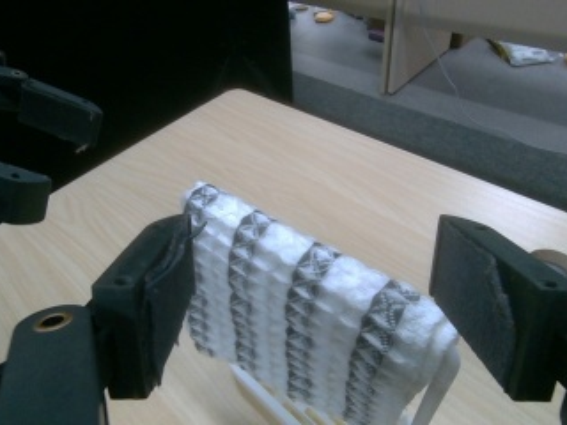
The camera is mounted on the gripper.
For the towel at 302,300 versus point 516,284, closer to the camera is point 516,284.
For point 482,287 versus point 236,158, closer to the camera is point 482,287.
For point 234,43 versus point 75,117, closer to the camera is point 75,117.
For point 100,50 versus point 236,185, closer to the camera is point 236,185.
